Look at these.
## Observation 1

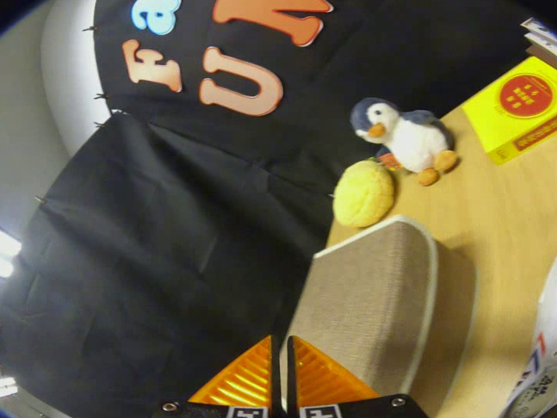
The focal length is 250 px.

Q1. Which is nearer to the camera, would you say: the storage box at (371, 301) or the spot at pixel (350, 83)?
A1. Between the storage box at (371, 301) and the spot at pixel (350, 83), the lens is nearest to the storage box at (371, 301).

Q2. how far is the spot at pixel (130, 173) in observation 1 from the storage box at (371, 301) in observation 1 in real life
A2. From the storage box at (371, 301) in observation 1 to the spot at pixel (130, 173) in observation 1 it is 47.8 inches.

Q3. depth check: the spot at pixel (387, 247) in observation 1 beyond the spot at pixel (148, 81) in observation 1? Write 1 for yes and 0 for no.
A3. 0

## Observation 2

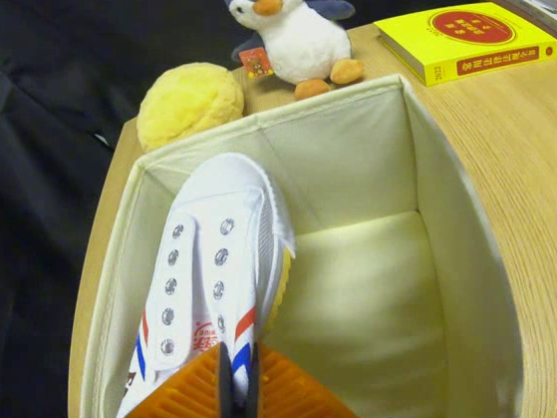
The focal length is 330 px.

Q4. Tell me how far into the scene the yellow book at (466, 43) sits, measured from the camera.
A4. The distance between the camera and the yellow book at (466, 43) comes out to 13.9 inches.

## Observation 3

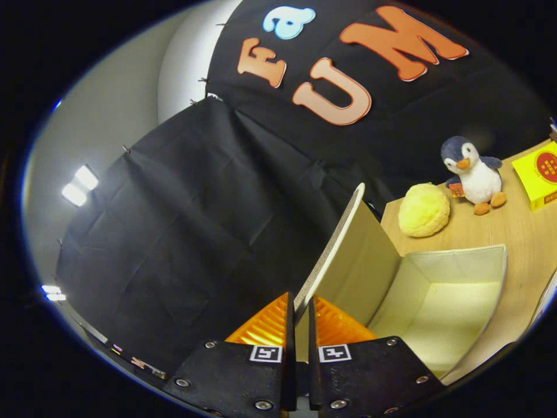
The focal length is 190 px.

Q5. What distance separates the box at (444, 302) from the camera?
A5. Relative to the camera, the box at (444, 302) sits at a depth of 8.8 inches.

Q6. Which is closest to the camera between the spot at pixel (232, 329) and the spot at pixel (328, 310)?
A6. Of the spot at pixel (232, 329) and the spot at pixel (328, 310), nearest the camera position is the spot at pixel (328, 310).

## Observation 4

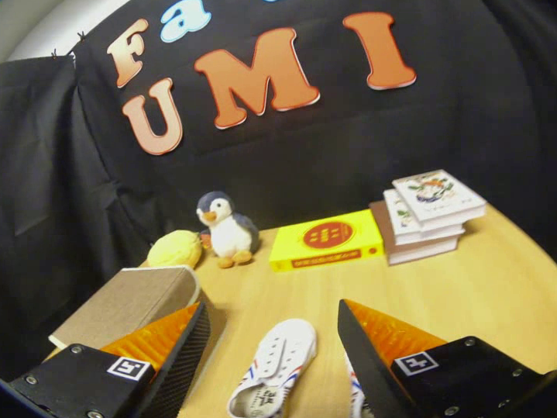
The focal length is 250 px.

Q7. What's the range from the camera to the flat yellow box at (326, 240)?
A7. From where the picture was taken, the flat yellow box at (326, 240) is about 23.7 inches away.

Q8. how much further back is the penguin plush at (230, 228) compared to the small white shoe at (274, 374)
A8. The depth offset of the penguin plush at (230, 228) relative to the small white shoe at (274, 374) is 15.9 inches.

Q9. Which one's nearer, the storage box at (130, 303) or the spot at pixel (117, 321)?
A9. From the camera's viewpoint, the closer of the storage box at (130, 303) and the spot at pixel (117, 321) is the spot at pixel (117, 321).

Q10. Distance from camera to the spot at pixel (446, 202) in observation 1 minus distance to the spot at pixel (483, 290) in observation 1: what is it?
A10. How much farther the spot at pixel (446, 202) in observation 1 is than the spot at pixel (483, 290) in observation 1 from the camera: 6.4 inches.

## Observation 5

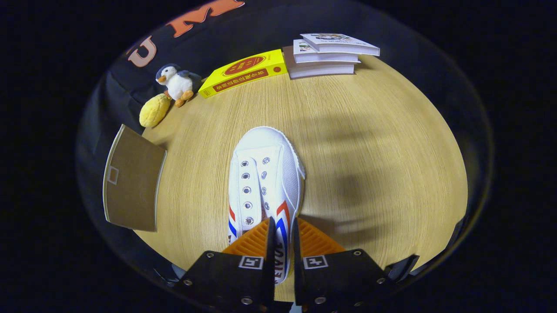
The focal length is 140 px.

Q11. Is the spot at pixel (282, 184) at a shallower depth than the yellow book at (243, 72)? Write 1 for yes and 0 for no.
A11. 1

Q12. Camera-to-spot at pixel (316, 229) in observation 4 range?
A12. The spot at pixel (316, 229) in observation 4 has a depth from the camera of 26.2 inches.

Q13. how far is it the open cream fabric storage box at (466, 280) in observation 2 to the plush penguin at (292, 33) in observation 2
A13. Measured in 3D, the distance from the open cream fabric storage box at (466, 280) in observation 2 to the plush penguin at (292, 33) in observation 2 is 15.6 inches.

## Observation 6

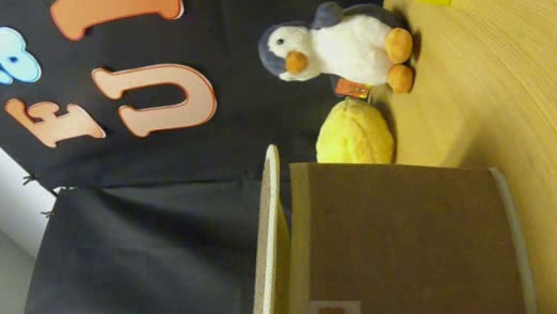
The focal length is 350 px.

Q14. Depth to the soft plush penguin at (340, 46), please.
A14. The depth of the soft plush penguin at (340, 46) is 18.3 inches.

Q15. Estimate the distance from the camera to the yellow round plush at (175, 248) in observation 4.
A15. Looking through the camera, the yellow round plush at (175, 248) in observation 4 is about 26.2 inches away.

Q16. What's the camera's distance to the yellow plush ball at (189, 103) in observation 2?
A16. The distance from the camera to the yellow plush ball at (189, 103) in observation 2 is 15.5 inches.

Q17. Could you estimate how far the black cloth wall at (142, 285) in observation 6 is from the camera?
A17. The distance between the lens and the black cloth wall at (142, 285) in observation 6 is 41.3 inches.

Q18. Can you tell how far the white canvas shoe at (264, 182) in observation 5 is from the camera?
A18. Seen from the camera, the white canvas shoe at (264, 182) in observation 5 lies at a depth of 5.8 inches.

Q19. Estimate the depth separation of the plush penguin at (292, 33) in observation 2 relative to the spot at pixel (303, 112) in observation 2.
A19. Relative to the spot at pixel (303, 112) in observation 2, the plush penguin at (292, 33) in observation 2 is further back by 7.3 inches.

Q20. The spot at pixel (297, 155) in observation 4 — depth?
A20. Relative to the camera, the spot at pixel (297, 155) in observation 4 sits at a depth of 31.9 inches.

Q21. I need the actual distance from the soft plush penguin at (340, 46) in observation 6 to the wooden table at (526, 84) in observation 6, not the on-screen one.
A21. distance from the soft plush penguin at (340, 46) in observation 6 to the wooden table at (526, 84) in observation 6 is roughly 11.7 inches

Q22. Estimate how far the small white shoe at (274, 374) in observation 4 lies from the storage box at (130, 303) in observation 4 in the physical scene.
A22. Measured point to point, the storage box at (130, 303) in observation 4 and the small white shoe at (274, 374) in observation 4 are 9.7 inches apart.

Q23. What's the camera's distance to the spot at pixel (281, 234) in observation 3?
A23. The range from the camera to the spot at pixel (281, 234) in observation 3 is 36.0 inches.

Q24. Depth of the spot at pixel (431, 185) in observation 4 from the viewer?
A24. The range from the camera to the spot at pixel (431, 185) in observation 4 is 23.1 inches.

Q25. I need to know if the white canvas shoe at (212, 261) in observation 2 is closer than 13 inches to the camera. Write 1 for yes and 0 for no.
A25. 1

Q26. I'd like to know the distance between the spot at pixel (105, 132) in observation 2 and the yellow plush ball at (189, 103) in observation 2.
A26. The distance of the spot at pixel (105, 132) in observation 2 from the yellow plush ball at (189, 103) in observation 2 is about 24.3 inches.

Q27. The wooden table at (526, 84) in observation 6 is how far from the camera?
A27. Relative to the camera, the wooden table at (526, 84) in observation 6 sits at a depth of 8.0 inches.

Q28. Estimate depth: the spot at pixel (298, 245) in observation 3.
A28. The depth of the spot at pixel (298, 245) in observation 3 is 36.4 inches.

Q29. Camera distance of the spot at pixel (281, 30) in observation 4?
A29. The picture puts the spot at pixel (281, 30) in observation 4 at a depth of 24.8 inches.

